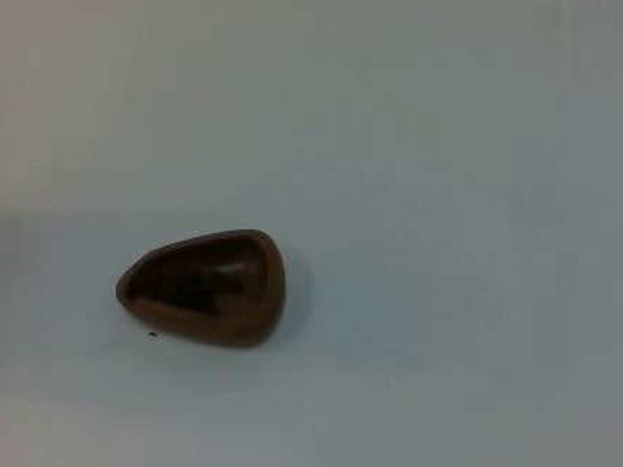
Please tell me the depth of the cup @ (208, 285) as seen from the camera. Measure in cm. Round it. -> 50 centimeters or so.
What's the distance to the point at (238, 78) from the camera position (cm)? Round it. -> The depth is 66 centimeters.
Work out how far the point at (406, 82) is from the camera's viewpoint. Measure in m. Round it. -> It's 0.64 meters away.
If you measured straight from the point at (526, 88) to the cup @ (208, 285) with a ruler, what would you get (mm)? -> Best guess: 283 millimeters.
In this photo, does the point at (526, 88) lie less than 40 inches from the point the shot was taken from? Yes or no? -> yes
